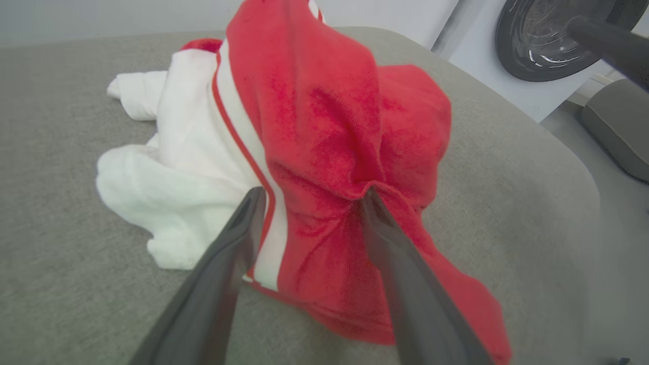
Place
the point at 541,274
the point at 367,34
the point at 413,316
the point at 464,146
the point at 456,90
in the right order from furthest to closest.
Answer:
1. the point at 367,34
2. the point at 456,90
3. the point at 464,146
4. the point at 541,274
5. the point at 413,316

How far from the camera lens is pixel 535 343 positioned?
15.7 centimetres

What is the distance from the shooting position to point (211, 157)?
116 mm

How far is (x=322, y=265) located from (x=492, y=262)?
0.155 meters

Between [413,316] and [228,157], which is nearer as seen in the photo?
[413,316]

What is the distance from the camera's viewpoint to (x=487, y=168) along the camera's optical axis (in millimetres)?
255

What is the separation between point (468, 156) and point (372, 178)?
204mm

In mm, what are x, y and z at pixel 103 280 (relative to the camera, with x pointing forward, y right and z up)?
(106, -97, -46)

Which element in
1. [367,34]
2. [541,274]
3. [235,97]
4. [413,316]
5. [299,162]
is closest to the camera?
[413,316]

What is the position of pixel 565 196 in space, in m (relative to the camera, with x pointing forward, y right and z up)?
(0.269, 0.274, -0.023)

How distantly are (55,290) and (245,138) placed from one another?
10.3 cm

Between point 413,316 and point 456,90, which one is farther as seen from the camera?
point 456,90

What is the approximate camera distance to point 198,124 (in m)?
0.121

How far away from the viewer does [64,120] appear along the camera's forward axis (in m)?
0.149

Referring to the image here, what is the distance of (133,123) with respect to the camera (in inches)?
6.38

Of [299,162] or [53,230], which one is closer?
[299,162]

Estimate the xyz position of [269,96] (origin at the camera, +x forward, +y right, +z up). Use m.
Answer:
(0.095, -0.020, 0.030)

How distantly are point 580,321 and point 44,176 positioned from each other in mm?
367

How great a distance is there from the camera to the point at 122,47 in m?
0.218

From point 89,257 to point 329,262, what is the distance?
0.110 m

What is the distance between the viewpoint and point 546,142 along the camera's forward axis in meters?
0.340

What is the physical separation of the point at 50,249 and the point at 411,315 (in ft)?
0.501

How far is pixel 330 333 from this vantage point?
0.401ft
